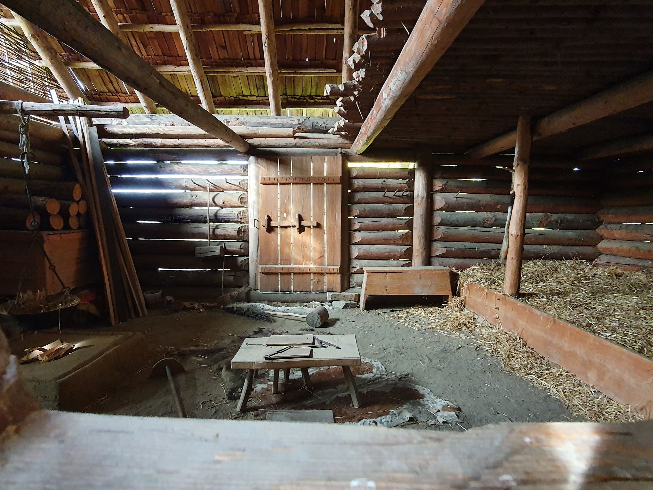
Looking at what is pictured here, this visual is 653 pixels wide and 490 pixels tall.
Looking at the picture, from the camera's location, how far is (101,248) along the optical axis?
226 inches

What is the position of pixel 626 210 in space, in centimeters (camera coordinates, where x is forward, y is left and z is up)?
(626, -532, 62)

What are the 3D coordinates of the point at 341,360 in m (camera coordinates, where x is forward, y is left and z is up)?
(3.19, -0.13, -1.06)

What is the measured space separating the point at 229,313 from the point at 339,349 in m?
3.36

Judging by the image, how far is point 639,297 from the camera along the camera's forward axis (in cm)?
436

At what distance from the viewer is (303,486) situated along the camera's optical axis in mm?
518

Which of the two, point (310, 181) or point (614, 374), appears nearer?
point (614, 374)

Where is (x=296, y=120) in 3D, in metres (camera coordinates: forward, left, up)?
(6.58, 0.59, 2.38)

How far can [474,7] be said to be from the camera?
190 centimetres

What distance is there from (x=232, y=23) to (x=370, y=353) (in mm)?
6219

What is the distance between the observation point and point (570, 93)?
3920 mm

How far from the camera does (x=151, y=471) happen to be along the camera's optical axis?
1.74 feet

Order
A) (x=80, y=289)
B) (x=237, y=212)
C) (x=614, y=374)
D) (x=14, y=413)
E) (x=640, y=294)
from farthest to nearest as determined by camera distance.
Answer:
(x=237, y=212)
(x=80, y=289)
(x=640, y=294)
(x=614, y=374)
(x=14, y=413)

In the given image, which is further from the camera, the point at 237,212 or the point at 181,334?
the point at 237,212

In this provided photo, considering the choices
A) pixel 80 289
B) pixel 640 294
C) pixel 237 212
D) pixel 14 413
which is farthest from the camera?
pixel 237 212

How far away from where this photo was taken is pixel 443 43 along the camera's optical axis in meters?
2.29

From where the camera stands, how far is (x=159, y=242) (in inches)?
271

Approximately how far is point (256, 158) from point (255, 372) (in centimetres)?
444

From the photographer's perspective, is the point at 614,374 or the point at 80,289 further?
the point at 80,289

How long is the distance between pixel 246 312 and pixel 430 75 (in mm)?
4533

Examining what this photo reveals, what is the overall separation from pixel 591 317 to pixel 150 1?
8.21 meters

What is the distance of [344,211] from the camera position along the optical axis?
22.6 feet

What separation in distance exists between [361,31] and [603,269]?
5.89 m
